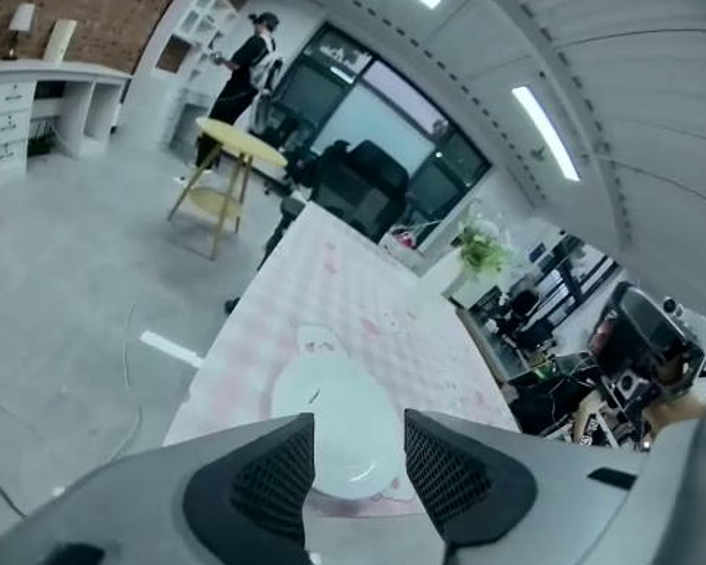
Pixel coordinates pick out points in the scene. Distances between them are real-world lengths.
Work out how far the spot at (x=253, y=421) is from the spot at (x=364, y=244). Approx. 64cm.
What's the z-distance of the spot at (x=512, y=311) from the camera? Approx. 489cm.
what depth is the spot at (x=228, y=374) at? Approx. 17cm.
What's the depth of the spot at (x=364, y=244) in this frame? Approx. 74cm.
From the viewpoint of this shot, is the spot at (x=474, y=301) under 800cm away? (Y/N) Y.
